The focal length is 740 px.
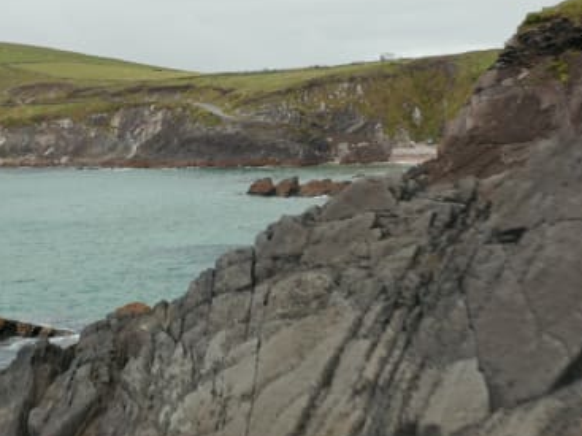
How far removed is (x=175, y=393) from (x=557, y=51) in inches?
794

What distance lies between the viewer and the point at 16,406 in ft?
62.7

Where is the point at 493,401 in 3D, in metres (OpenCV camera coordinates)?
(3.59, 3.27, 13.80)

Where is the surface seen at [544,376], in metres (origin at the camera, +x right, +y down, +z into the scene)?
(4.36, 2.73, 13.44)

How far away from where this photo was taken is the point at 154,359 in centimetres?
1929

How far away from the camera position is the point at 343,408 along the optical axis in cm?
1583

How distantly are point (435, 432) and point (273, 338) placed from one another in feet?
16.2

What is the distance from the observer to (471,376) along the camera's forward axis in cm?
1451

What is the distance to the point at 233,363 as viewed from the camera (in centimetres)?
1771

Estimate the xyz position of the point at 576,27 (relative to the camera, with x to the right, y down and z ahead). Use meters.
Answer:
(11.01, -7.42, 29.49)

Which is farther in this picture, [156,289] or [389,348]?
[156,289]

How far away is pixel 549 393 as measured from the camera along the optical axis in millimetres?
13045

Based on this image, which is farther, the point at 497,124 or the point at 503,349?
the point at 497,124

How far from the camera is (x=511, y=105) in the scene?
97.1 ft

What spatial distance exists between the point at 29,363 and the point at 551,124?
20.4 meters

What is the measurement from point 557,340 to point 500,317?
4.66ft

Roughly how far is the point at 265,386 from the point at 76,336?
18.1 metres

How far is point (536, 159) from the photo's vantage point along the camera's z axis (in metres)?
18.1

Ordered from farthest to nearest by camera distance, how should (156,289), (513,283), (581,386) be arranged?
(156,289) > (513,283) > (581,386)

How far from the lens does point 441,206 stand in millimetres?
19562

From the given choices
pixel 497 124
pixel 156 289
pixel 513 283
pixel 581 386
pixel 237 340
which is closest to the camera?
pixel 581 386

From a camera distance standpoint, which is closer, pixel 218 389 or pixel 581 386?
pixel 581 386

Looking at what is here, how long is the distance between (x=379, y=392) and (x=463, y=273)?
327cm
